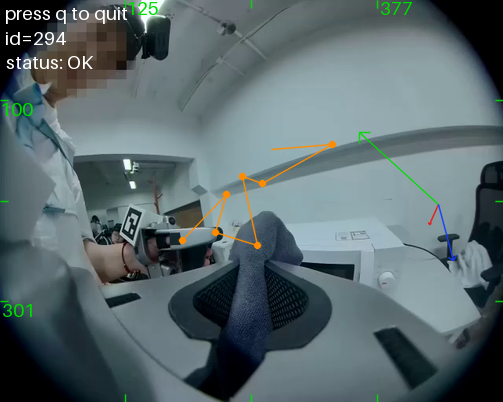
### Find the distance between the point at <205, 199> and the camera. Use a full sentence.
The z-distance from the camera to the point at <205, 199> is 2.1 m.

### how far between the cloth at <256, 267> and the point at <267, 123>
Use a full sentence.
Taking depth into account, the cloth at <256, 267> and the point at <267, 123> are 1.5 m apart.

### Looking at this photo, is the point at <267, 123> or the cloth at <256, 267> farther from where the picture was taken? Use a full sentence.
Between the point at <267, 123> and the cloth at <256, 267>, the one lying at greater depth is the point at <267, 123>.

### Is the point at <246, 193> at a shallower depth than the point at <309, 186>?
No

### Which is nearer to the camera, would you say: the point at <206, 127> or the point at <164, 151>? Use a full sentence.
Looking at the point at <206, 127> and the point at <164, 151>, the camera sits closer to the point at <164, 151>.

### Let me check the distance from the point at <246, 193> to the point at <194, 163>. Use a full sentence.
distance from the point at <246, 193> to the point at <194, 163> is roughly 1.2 m

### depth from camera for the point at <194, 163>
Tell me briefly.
The point at <194, 163> is at a depth of 2.0 m.

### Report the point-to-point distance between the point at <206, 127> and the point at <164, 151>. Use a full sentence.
The 3D distance between the point at <206, 127> and the point at <164, 151> comes to 0.9 m.

